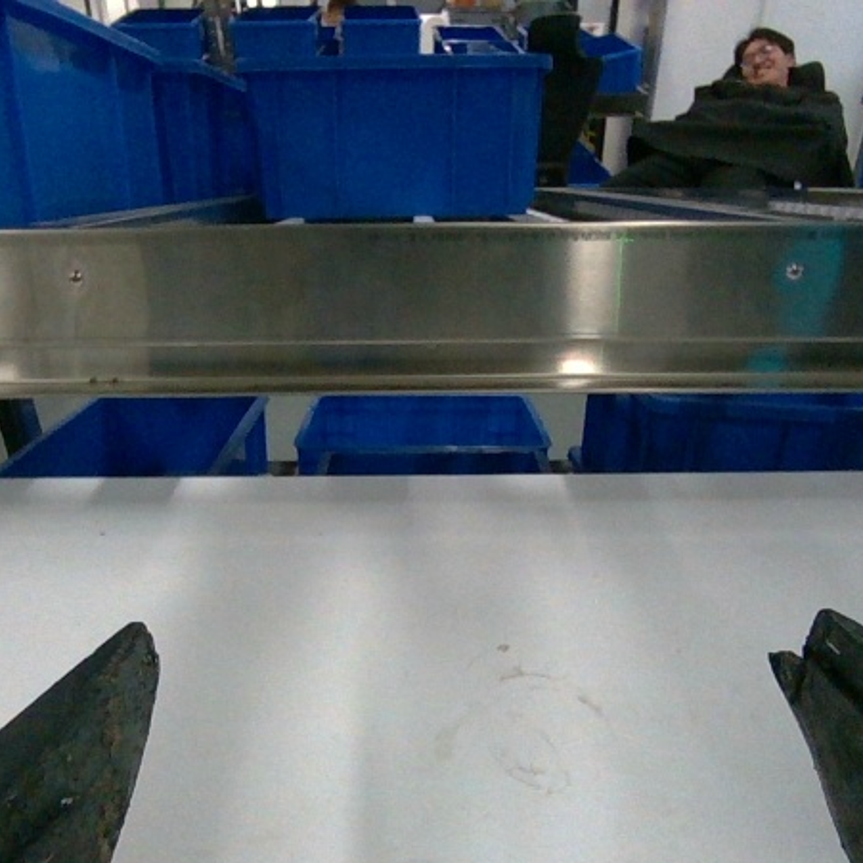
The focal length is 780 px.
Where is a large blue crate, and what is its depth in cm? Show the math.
Pixel: (354, 167)
Edge pixels: (260, 138), (537, 135)
Size in pixels = sqrt((537 - 260)^2 + (138 - 135)^2) = 277 px
Real size: about 31.6 cm
Distance from the camera = focal length * real size / size in pixels = 780 * 31.6 / 277 = 89.0 cm
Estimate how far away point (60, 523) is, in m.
0.500
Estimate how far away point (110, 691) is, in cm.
8.4
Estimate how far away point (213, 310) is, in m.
0.448
